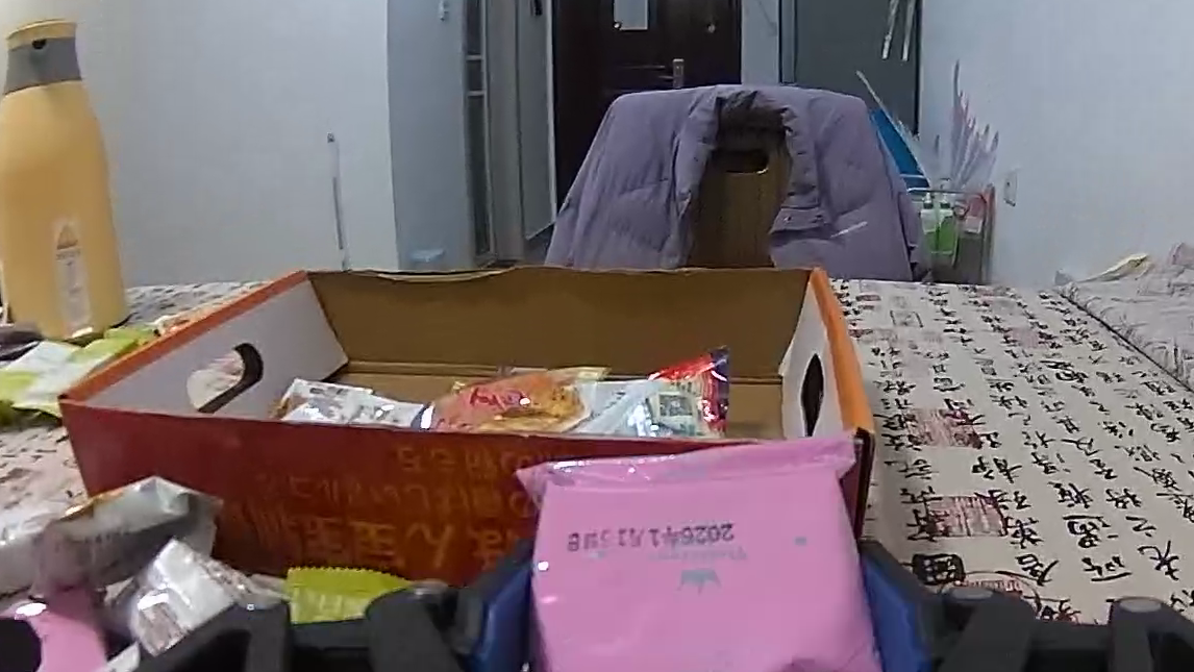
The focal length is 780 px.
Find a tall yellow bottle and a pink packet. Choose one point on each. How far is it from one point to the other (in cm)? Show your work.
Tall yellow bottle: pixel (52, 294), depth ≈ 52.9 cm
Pink packet: pixel (700, 628), depth ≈ 11.5 cm
Difference across the image ≈ 61.2 cm
Depth difference = 52.9 − 11.5 = 41.4 cm
Total distance = √(difference across the image² + depth difference²) = √(61.2² + 41.4²) = 73.9 cm
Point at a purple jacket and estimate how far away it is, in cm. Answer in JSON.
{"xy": [845, 219], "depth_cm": 121.2}
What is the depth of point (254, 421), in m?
0.236
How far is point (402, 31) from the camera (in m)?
2.648
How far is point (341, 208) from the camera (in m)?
2.725
